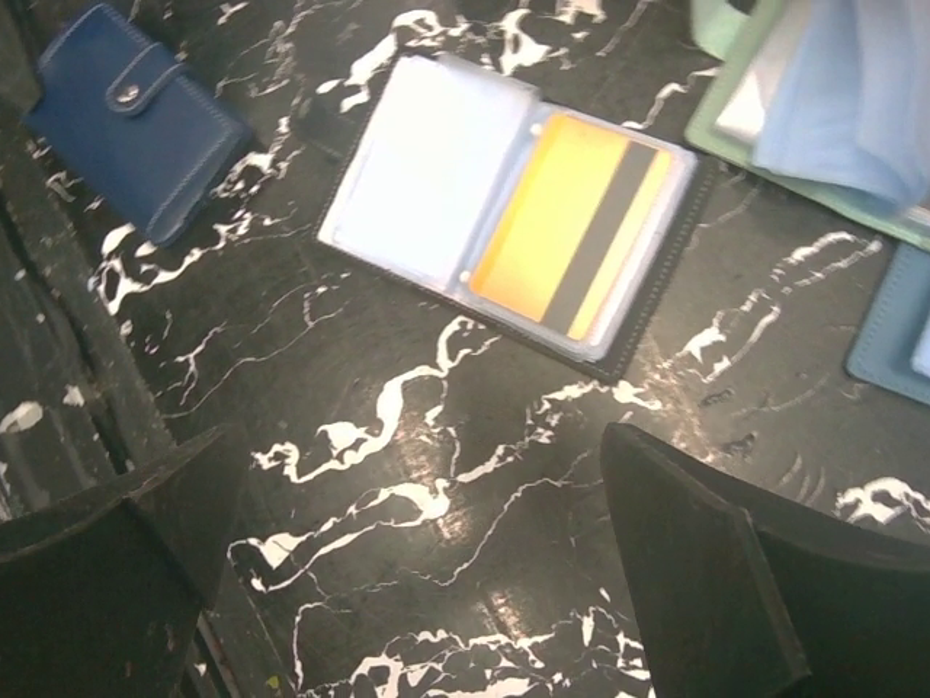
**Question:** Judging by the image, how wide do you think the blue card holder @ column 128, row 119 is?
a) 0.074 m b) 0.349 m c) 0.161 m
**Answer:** a) 0.074 m

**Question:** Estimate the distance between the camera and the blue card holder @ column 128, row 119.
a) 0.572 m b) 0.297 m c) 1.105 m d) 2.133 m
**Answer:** b) 0.297 m

